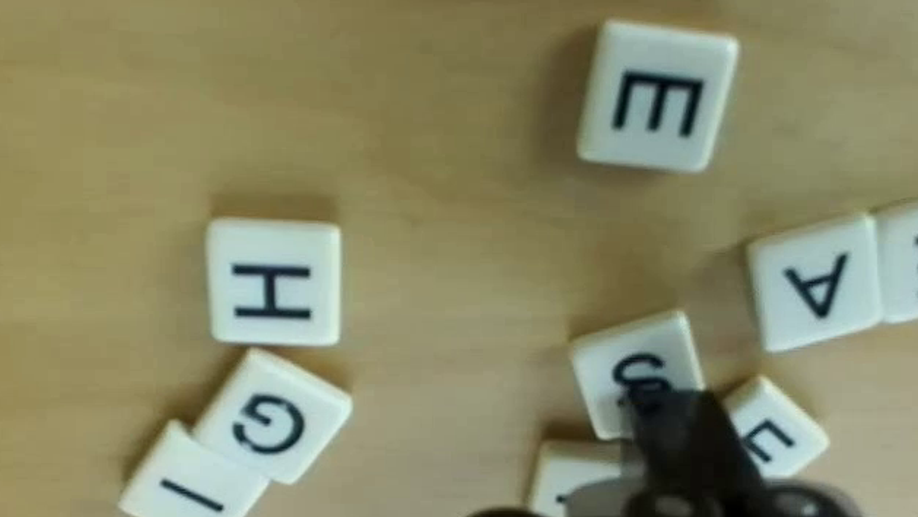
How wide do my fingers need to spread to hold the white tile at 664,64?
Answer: 19 mm.
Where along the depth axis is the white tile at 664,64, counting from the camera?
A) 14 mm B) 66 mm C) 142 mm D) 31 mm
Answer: C)
